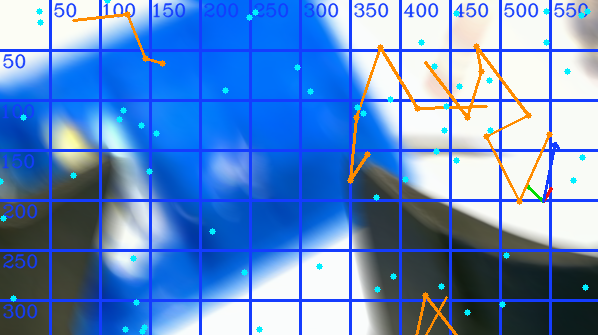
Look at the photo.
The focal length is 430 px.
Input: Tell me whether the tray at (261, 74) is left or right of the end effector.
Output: right
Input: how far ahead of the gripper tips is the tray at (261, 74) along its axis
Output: ~204 mm
